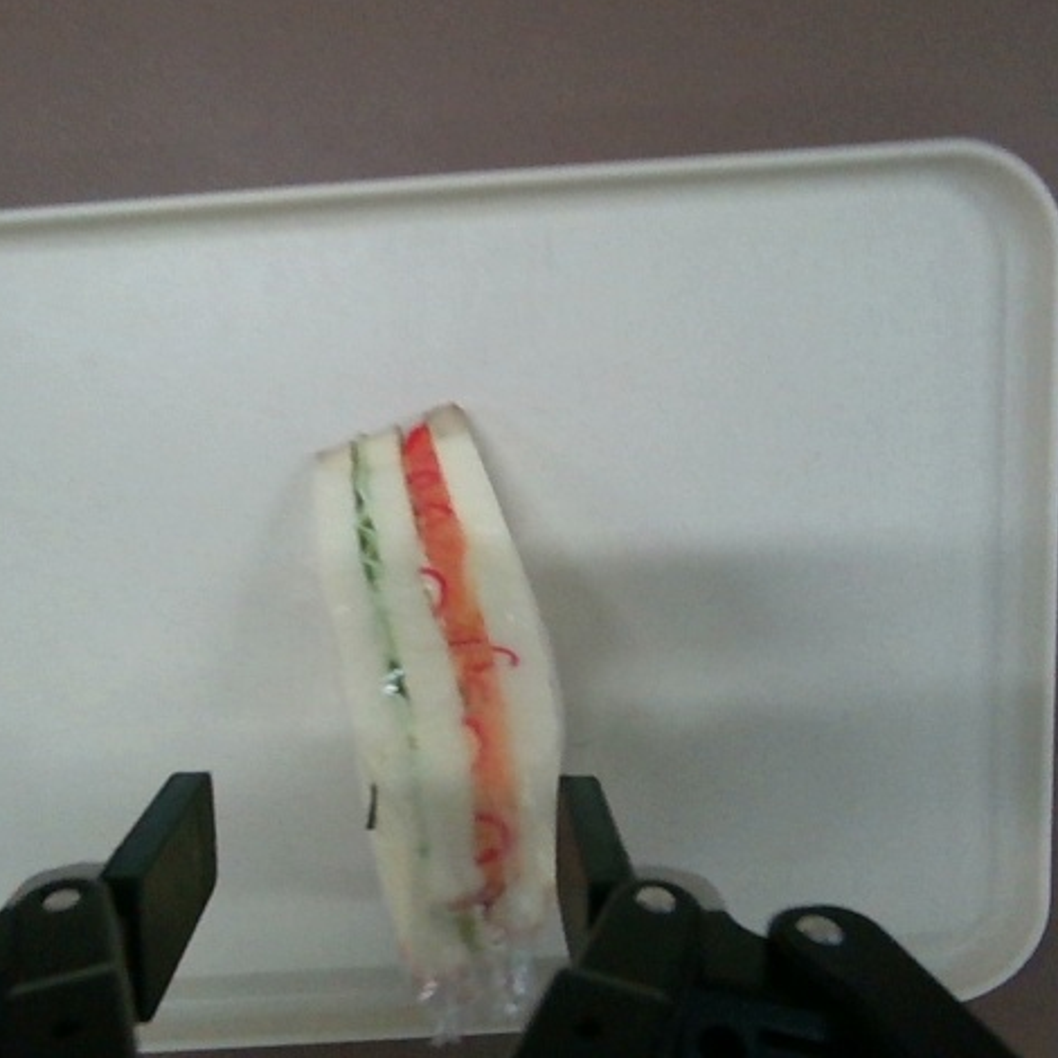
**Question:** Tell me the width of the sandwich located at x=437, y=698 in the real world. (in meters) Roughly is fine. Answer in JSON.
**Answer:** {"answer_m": 0.05}

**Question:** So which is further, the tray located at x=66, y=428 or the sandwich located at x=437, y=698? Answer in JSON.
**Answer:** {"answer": "tray"}

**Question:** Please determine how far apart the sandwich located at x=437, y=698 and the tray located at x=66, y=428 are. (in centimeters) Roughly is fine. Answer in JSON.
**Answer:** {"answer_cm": 15}

